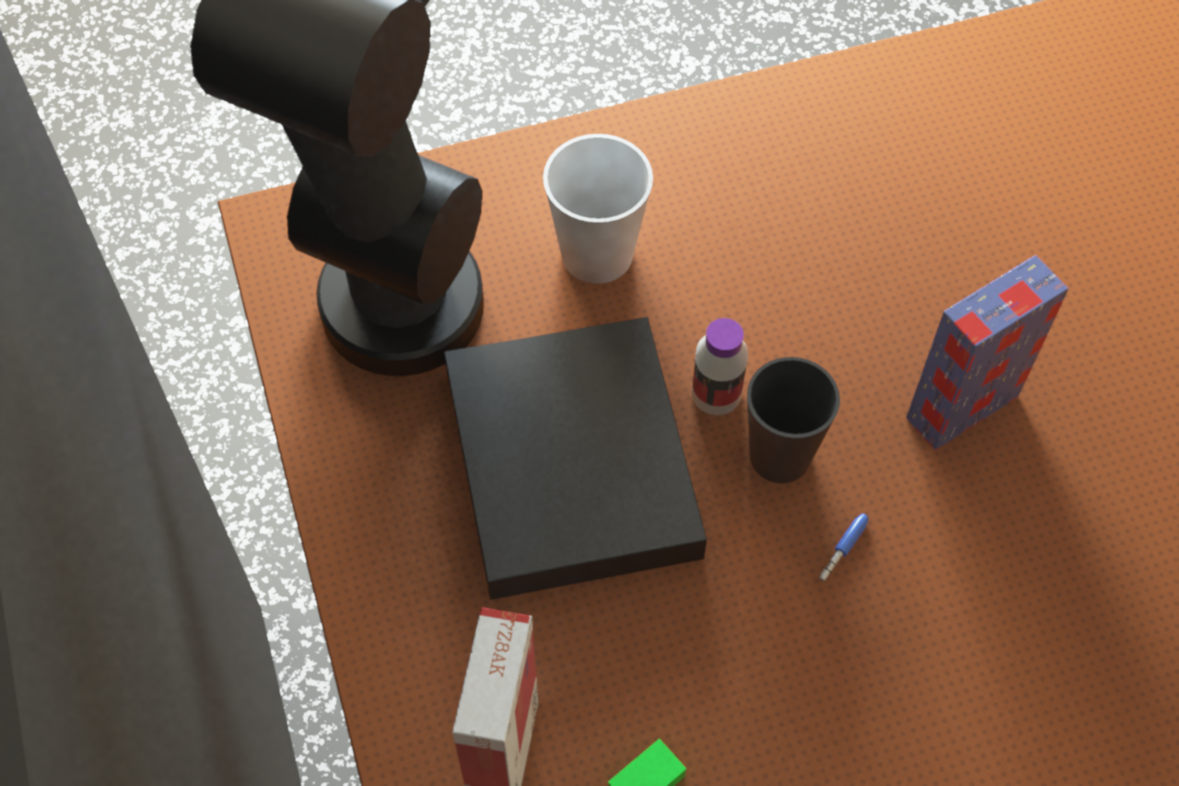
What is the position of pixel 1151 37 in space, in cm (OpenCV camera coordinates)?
(54.8, -34.7, 159.8)

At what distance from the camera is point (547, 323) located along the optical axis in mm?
1434

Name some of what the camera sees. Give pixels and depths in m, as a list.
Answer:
- bottle [719,367]: 1.326 m

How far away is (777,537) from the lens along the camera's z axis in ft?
4.373

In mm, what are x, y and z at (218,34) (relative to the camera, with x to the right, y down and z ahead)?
(-237, -229, 1048)

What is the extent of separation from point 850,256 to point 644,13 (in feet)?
4.818

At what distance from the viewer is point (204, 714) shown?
4.506 feet

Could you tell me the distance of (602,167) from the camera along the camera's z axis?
4.667ft

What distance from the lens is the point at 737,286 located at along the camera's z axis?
1453mm

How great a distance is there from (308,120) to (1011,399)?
662mm

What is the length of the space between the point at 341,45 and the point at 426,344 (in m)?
0.397

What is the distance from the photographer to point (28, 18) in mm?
2821

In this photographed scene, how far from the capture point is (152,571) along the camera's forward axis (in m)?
1.296

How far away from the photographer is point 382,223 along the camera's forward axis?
124.3cm

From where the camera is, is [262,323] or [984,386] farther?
[262,323]

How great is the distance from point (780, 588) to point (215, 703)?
0.531m

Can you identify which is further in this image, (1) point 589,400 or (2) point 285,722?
(2) point 285,722

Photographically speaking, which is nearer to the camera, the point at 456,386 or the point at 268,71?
the point at 268,71
